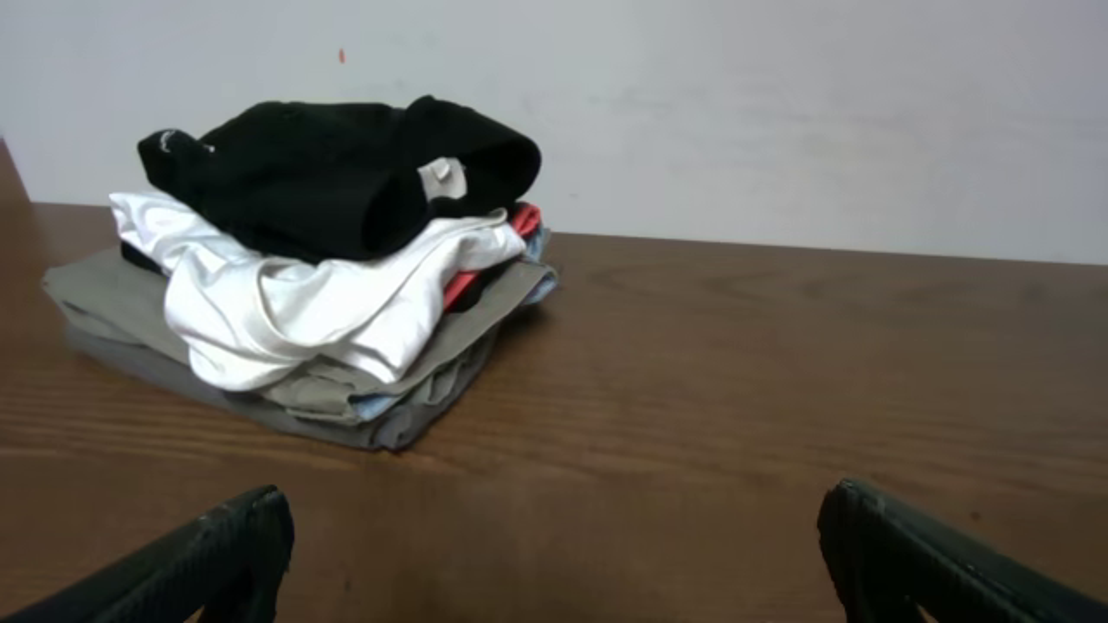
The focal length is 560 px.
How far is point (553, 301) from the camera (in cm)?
49.0
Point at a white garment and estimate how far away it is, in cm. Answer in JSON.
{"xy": [264, 312], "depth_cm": 27.7}
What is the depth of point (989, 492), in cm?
33.5
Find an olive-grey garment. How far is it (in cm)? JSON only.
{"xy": [390, 433], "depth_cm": 31.1}
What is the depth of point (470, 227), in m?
0.361
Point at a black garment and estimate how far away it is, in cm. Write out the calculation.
Pixel: (298, 175)
Edge pixels: (154, 186), (536, 173)
Size in the image = √((536 - 154)² + (186 - 173)²) = 382 px
Real size ≈ 24.6 cm
Distance from the camera = focal length · real size / size in the image = 560 · 24.6 / 382 = 36.1 cm
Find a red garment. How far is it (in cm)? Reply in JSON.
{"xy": [528, 217], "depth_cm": 42.7}
